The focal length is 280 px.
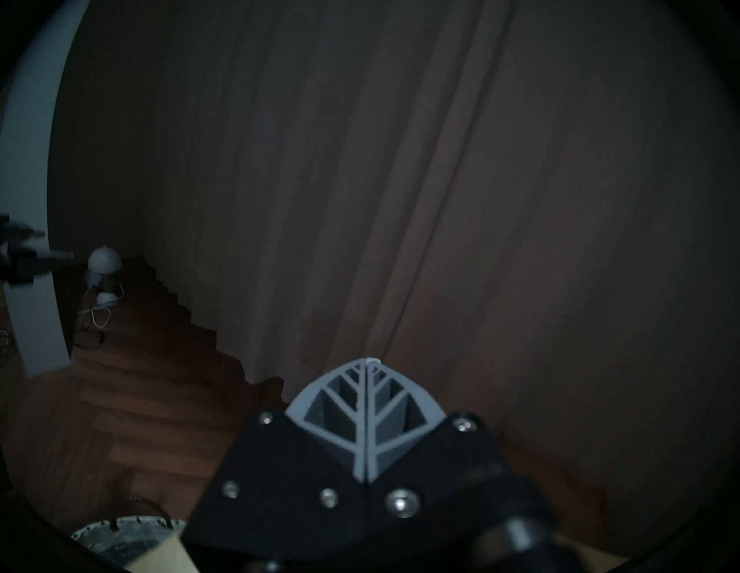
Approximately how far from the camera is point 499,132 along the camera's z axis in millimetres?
618

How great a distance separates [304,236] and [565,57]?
3.005 ft

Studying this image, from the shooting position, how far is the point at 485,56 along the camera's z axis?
57.8 centimetres

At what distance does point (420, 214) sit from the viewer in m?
0.732

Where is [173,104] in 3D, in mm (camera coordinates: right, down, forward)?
(-1015, -958, 1276)

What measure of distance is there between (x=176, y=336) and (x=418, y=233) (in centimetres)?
126.7

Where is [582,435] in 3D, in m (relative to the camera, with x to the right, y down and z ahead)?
(0.598, 0.413, 0.670)

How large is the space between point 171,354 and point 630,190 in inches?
66.83

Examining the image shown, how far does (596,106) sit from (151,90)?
2099mm

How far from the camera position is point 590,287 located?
0.600m

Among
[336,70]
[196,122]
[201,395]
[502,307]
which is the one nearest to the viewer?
[502,307]

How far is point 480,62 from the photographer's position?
58.6cm

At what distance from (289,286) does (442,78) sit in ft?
2.733

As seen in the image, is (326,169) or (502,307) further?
(326,169)

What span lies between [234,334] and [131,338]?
0.496m

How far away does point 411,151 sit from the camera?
28.35 inches

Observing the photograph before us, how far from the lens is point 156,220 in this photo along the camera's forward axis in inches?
61.09

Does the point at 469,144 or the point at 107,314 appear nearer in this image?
the point at 469,144

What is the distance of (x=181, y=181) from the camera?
1324 mm

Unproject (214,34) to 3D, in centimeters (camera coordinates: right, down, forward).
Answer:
(-69.1, -114.7, 103.7)

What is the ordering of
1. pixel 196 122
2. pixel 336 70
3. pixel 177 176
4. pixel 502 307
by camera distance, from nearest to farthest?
pixel 502 307 → pixel 336 70 → pixel 196 122 → pixel 177 176

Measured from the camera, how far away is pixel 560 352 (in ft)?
2.171

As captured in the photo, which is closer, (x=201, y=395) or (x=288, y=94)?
(x=288, y=94)
